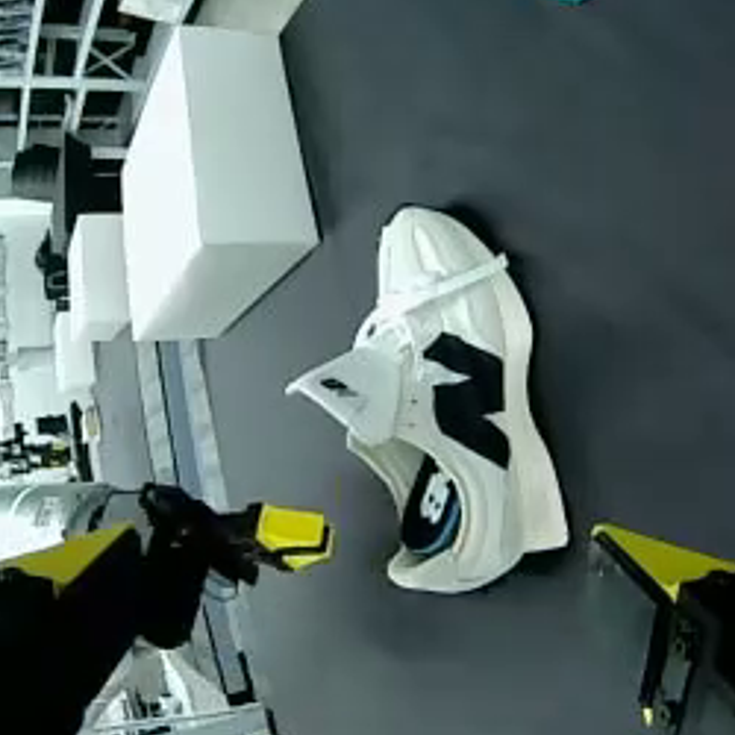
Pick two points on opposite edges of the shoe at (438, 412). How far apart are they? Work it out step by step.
Physical size ~ 21.8 cm
Edges: (379, 290), (512, 566)
Apparent size = sqrt((512 - 379)**2 + (566 - 290)**2) = 306 px
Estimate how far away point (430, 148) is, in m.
0.515
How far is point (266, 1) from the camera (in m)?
2.675
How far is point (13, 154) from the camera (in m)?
4.434
